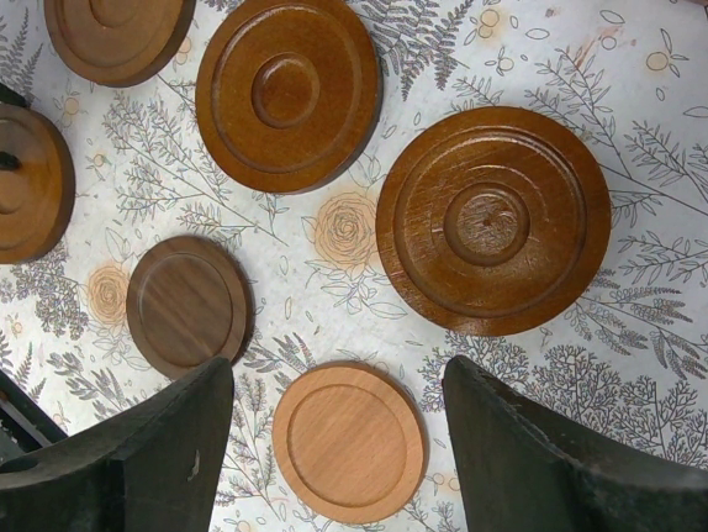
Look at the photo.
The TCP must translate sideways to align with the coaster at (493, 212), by 7.5 cm to the right.
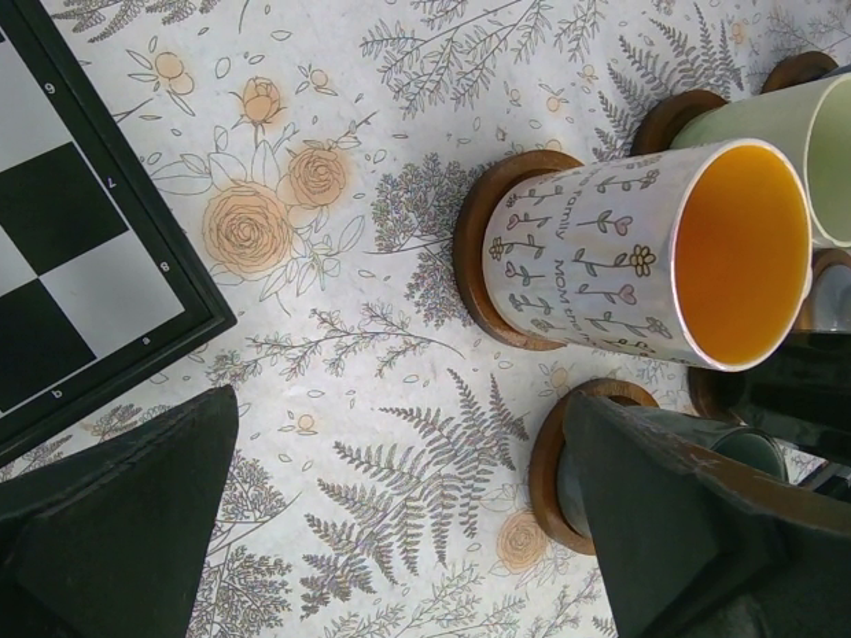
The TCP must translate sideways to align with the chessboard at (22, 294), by 13.5 cm to the left.
